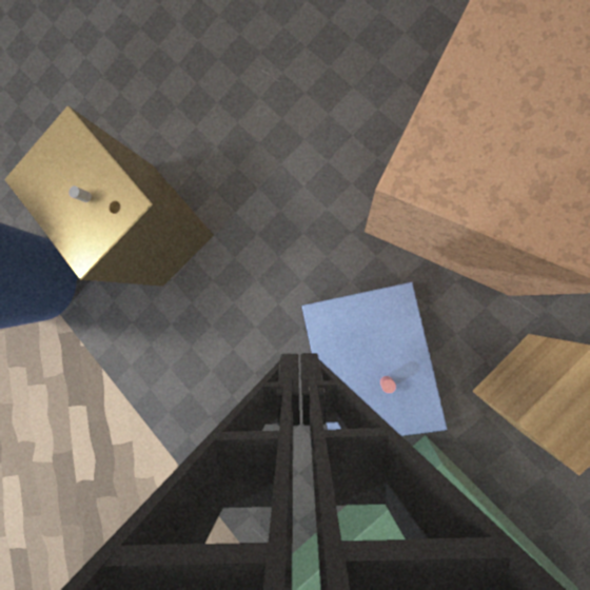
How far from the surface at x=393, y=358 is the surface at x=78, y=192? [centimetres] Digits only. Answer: 16.9
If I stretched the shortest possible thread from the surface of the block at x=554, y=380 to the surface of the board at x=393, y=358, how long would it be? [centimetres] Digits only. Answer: 1.9
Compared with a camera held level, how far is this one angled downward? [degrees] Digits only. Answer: 80
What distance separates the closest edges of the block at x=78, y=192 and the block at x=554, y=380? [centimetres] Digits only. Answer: 17.5
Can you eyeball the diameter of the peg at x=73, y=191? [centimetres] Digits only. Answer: 0.5
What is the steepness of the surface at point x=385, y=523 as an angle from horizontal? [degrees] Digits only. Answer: 1
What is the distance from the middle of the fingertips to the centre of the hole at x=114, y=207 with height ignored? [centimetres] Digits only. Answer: 10.7
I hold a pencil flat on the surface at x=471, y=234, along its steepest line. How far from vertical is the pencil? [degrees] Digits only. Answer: 1
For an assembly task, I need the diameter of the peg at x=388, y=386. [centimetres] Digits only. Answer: 0.7
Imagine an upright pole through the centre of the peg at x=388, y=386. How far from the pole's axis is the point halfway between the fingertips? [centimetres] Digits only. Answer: 4.4
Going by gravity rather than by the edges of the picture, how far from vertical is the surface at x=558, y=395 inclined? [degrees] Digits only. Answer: 90
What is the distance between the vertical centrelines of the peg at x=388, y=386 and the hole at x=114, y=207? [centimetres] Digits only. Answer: 15.0
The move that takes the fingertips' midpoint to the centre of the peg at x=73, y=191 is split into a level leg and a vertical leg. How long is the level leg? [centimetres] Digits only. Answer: 12.2
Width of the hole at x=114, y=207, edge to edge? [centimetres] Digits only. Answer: 0.6
